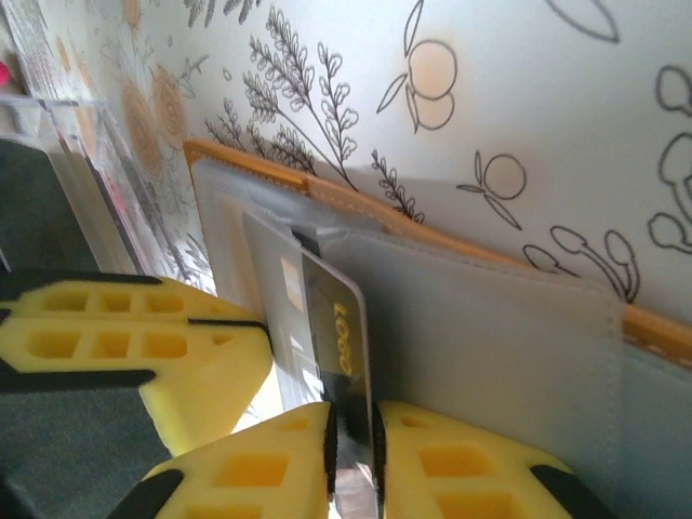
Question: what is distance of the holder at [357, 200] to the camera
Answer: approximately 8.9 centimetres

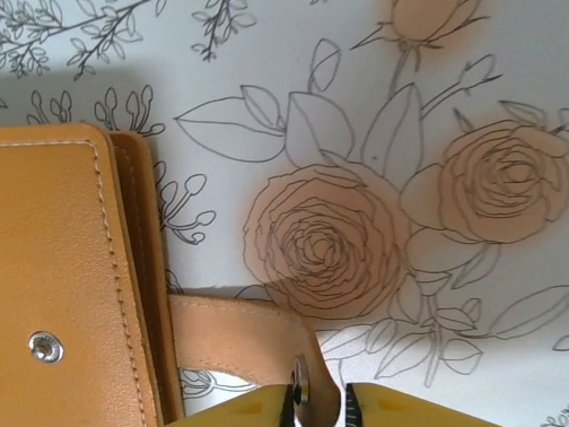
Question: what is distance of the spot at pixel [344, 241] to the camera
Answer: approximately 10.1 centimetres

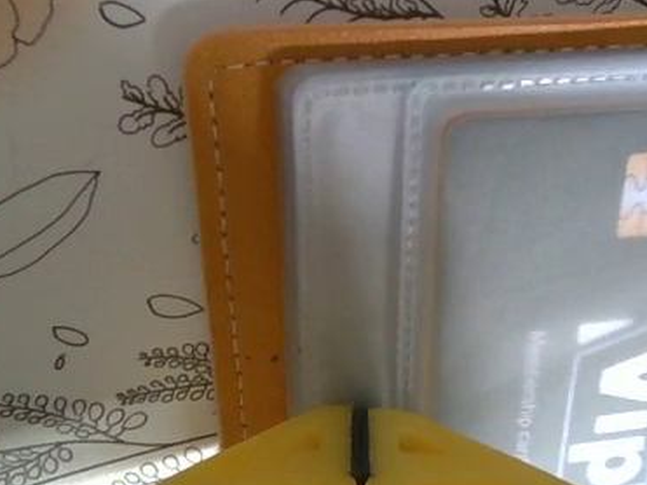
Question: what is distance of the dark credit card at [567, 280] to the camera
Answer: approximately 8.6 centimetres

